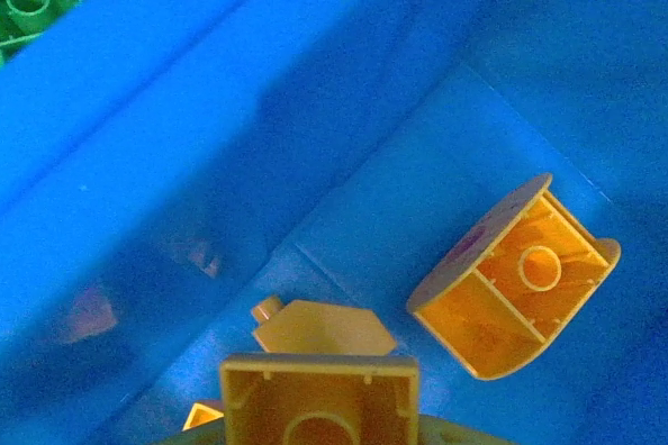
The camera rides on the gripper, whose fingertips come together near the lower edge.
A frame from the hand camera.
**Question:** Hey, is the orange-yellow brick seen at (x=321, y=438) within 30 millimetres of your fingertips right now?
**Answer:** yes

